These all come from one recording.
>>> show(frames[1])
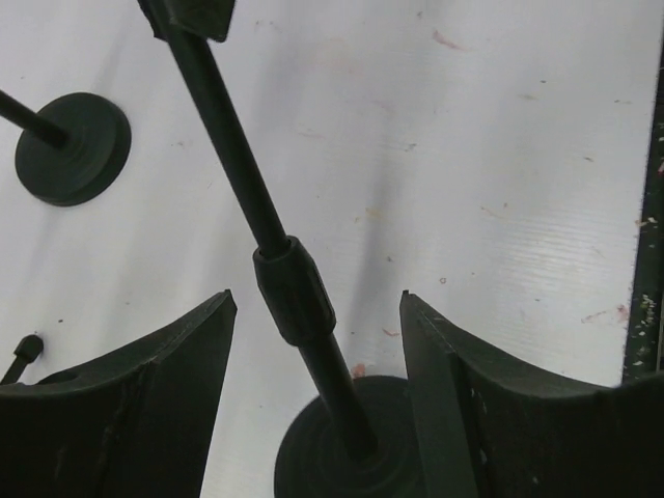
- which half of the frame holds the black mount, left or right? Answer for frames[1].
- left
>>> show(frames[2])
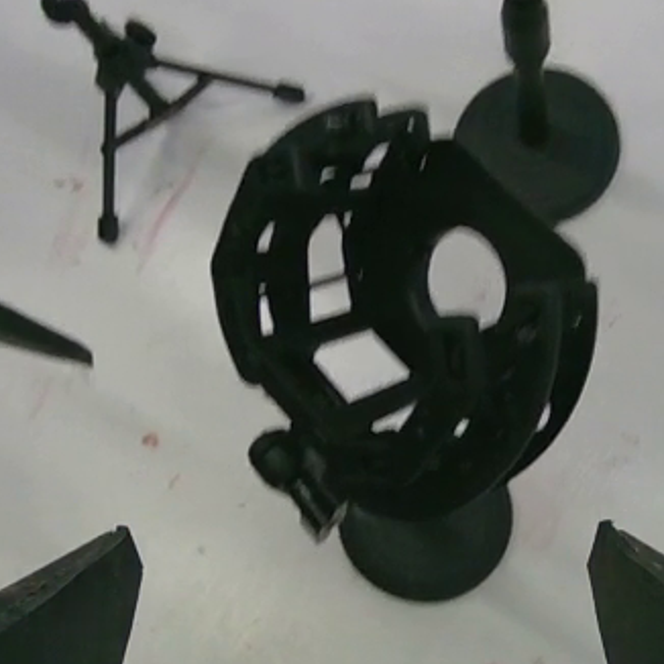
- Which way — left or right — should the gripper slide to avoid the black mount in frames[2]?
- left
